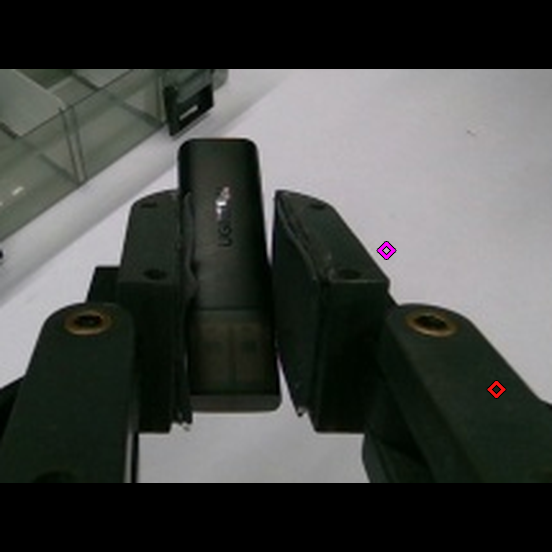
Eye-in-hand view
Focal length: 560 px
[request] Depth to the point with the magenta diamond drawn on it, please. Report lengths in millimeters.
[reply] about 219 millimetres
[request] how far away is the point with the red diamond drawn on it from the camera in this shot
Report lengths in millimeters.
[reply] about 65 millimetres
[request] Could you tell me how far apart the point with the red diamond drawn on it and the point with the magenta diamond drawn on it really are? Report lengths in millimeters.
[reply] about 156 millimetres
